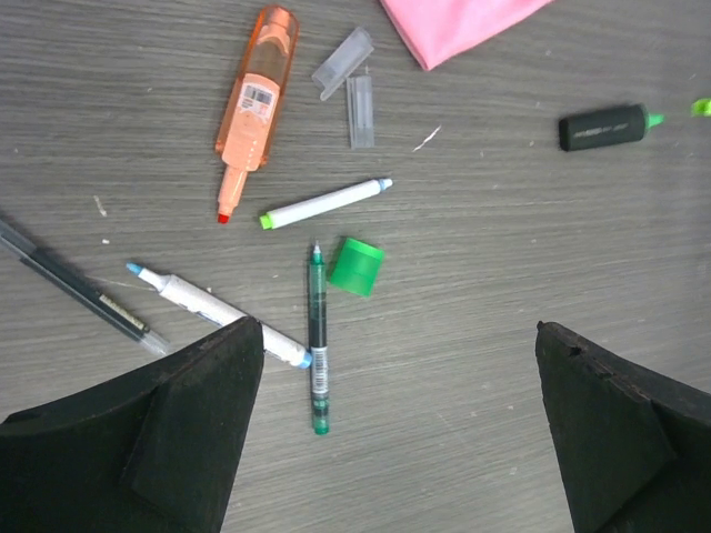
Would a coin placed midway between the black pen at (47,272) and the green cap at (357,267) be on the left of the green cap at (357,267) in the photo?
yes

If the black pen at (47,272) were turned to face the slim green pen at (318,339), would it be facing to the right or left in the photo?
right

